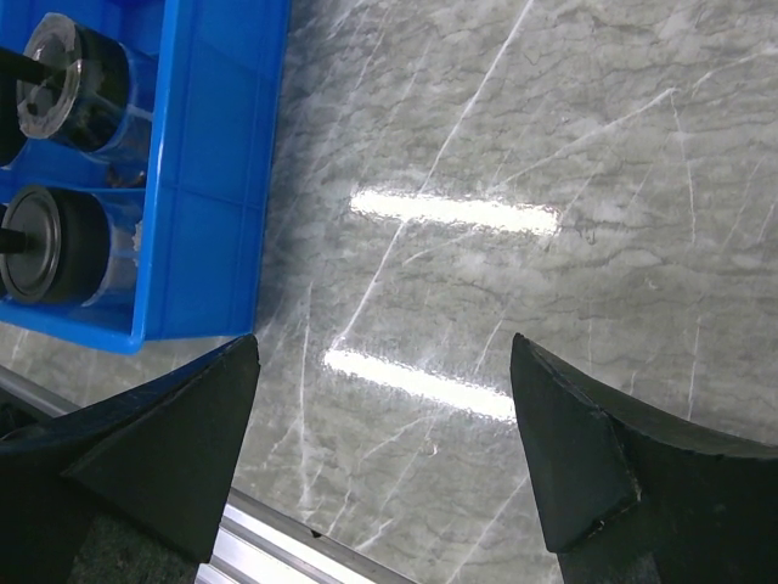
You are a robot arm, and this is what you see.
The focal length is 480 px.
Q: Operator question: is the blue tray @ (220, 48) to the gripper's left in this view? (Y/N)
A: Y
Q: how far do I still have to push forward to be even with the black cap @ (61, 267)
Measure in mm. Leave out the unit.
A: 74
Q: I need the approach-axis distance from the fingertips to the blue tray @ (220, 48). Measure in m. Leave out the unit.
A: 0.191
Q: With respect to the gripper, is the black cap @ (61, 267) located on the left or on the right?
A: left
